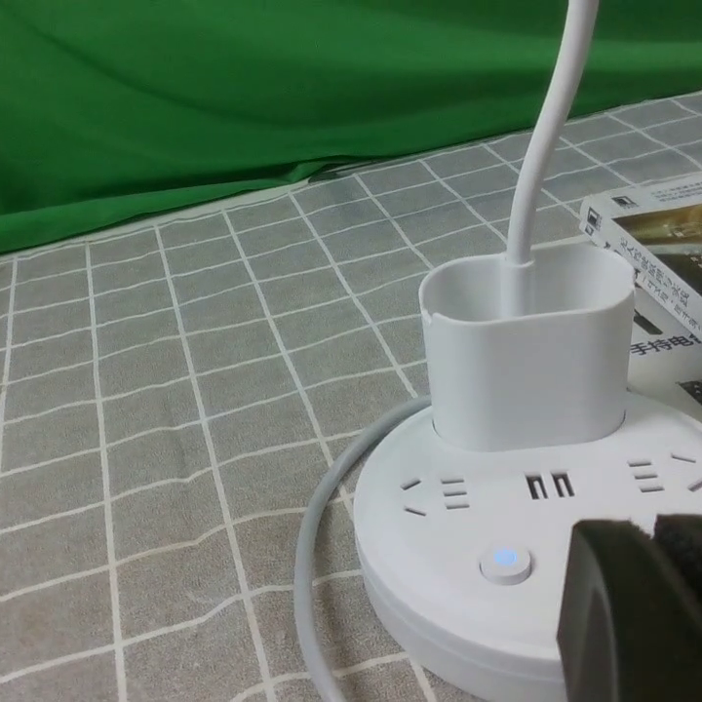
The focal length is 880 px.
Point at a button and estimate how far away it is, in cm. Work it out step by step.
Pixel: (507, 559)
Edge pixels: (480, 564), (532, 564)
Size in the image = 532 - 480 = 52 px
Actual size ~ 1.5 cm
Distance = focal length * actual size / size in the image = 880 * 1.5 / 52 = 25.4 cm
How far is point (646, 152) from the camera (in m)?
0.56
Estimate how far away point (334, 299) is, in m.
0.47
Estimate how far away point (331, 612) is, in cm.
30.0
